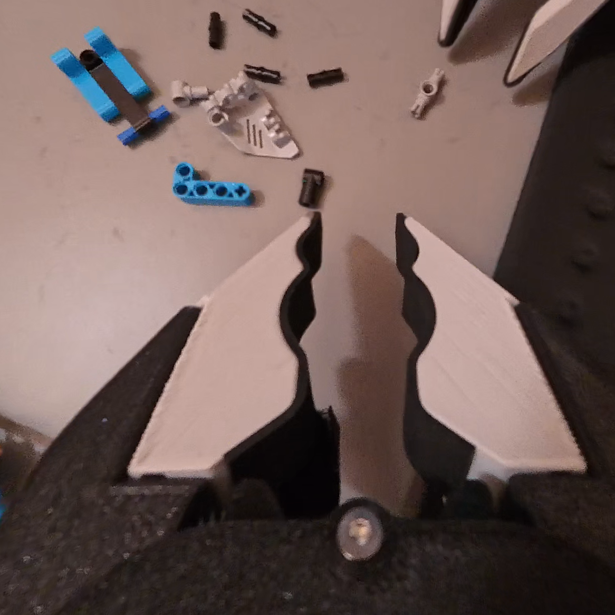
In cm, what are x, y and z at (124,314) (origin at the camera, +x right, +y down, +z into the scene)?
(-7.0, 0.1, 18.2)

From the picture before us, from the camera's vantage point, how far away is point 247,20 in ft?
0.615

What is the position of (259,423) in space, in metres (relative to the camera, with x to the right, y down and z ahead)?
(-0.007, 0.018, 0.073)

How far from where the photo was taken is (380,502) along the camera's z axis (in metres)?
0.162

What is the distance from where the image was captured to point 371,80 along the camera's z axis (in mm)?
180

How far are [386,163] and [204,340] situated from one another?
0.402ft

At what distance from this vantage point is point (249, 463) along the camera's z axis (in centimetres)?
7.0

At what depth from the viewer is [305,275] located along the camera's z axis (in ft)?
0.342

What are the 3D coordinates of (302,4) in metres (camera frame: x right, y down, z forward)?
(-0.002, -0.145, 0.188)

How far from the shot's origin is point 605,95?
147 mm

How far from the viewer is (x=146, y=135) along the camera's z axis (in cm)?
18.9

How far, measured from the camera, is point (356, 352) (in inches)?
6.63

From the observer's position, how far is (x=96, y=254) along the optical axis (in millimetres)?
186
